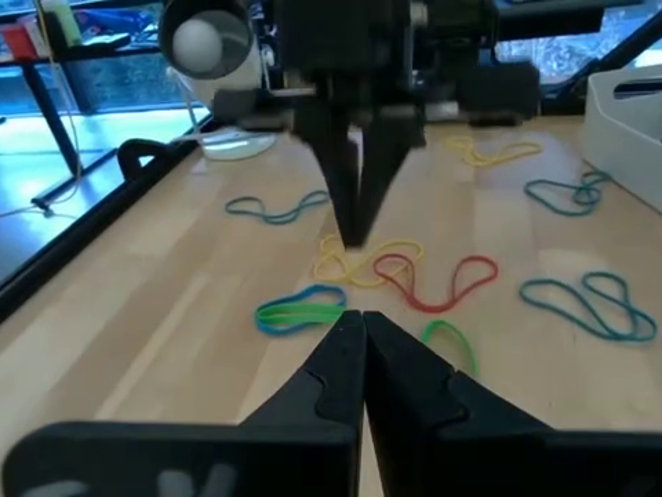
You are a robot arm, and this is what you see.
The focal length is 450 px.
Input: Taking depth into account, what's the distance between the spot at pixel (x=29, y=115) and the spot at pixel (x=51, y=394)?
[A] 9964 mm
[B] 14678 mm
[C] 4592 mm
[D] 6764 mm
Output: [C] 4592 mm
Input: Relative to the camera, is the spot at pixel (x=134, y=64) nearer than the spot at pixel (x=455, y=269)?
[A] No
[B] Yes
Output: [A] No
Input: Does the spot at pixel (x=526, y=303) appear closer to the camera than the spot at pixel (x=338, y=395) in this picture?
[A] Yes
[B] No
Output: [B] No
